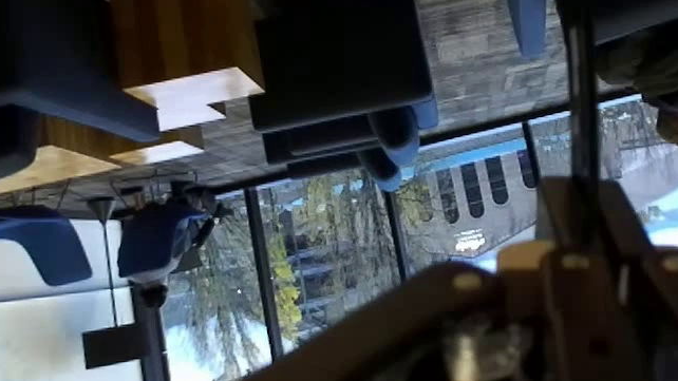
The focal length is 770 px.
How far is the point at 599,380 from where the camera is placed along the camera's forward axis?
0.292ft

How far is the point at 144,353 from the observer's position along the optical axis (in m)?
6.83

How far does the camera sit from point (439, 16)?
395.1 cm

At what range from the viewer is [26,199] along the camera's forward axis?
566.4 cm

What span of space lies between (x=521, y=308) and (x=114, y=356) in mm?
6980

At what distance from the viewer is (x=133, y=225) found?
664.9cm

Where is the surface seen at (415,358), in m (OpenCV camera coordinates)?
(0.010, 0.023, 0.105)

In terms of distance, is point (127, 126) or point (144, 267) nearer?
point (127, 126)

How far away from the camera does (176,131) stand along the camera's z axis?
13.152 ft

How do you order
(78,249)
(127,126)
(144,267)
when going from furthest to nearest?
(144,267) > (78,249) > (127,126)

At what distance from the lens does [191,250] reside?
7.04m

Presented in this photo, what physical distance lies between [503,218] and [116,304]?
3463 mm

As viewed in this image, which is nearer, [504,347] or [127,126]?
[504,347]

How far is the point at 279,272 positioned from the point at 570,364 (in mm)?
6997

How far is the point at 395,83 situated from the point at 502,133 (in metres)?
3.95

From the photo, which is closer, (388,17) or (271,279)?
(388,17)

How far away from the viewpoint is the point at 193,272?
23.823 feet

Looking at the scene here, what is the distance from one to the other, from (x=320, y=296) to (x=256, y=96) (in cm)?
406.5

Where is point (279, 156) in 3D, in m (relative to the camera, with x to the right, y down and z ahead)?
(-0.271, -0.161, 3.707)

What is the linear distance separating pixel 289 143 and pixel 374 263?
3.42 meters

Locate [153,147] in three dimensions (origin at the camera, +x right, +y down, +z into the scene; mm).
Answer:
(-903, -220, 4001)

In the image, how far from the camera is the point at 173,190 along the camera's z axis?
22.263 feet

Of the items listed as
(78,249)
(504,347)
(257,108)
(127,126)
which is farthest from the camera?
(78,249)
